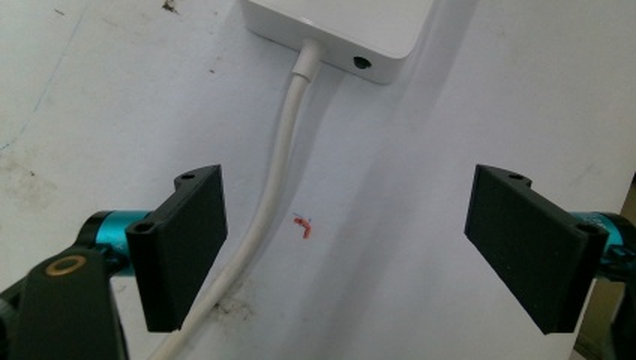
point (x=570, y=267) distance to camera: 6.8 cm
point (x=371, y=170) distance from viewpoint: 16.4 cm
point (x=555, y=138) depth value: 16.5 cm
lens-to-point (x=170, y=93) distance: 16.7 cm
depth reading for point (x=510, y=324): 15.7 cm
camera depth of point (x=528, y=66): 16.9 cm
